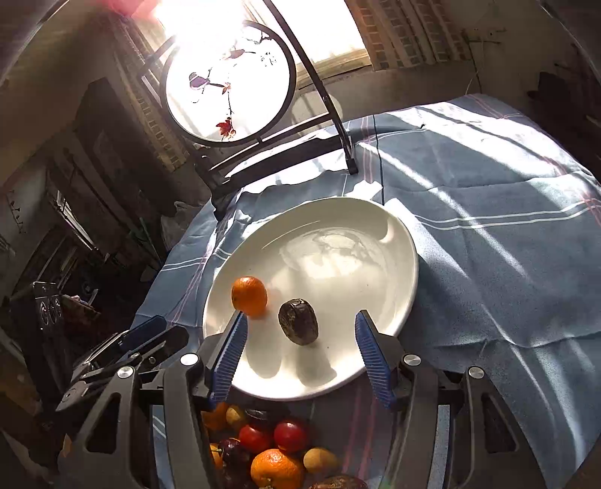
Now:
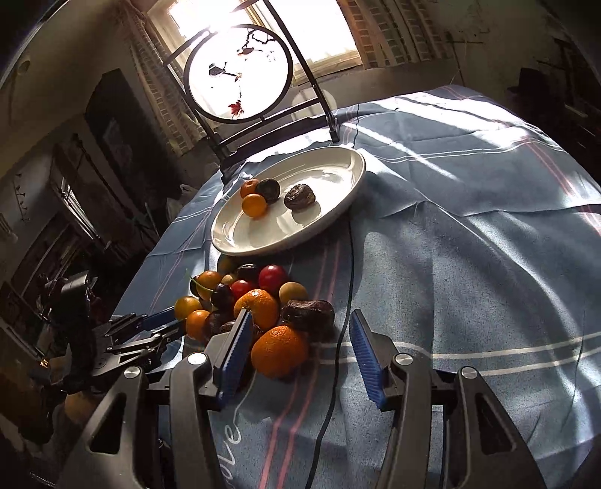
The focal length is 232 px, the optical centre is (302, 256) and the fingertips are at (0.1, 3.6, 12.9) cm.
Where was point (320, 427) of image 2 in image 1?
out of view
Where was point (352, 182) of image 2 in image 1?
[397, 278]
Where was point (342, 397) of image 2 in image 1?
out of view
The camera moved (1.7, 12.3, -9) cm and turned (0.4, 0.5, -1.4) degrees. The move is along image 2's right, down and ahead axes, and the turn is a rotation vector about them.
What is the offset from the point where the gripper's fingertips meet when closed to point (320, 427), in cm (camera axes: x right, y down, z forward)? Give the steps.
Same point in image 1: out of view, so can't triangulate
Depth ≈ 12.2 cm
Right of the camera ≈ 1.2 cm
Down from the camera ≈ 11.2 cm
From the fingertips = (right, down, depth) − fingertips = (1.2, 11.2, 12.2) − (0.1, 3.6, 12.9) = (1.1, 7.6, -0.7) cm
Is that point where the fingertips would close? no
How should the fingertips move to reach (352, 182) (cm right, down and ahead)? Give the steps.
Same point in image 1: (397, 278)
Lens distortion: small
With the camera's turn undone = (397, 278) rotated by (-0.4, -0.5, 1.4) degrees = (394, 282)
Disparity in y = 282 − 182 = 100 px
Pixels from centre = 282 − 256 = 26 px
Depth = (focal length × move down − pixels from centre × move ahead) / disparity = (232 × 12.3 − 26 × (-9)) / 100 = (2853.6 − (-234)) / 100 = 3087.6 / 100 = 30.9 cm
Right of the camera ≈ 7.1 cm
Down from the camera ≈ -10.3 cm
From the fingertips = (right, down, depth) − fingertips = (7.1, -10.3, 30.9) − (0.1, 3.6, 12.9) = (7.0, -13.9, 18.0) cm
Is that point where the fingertips would close? no
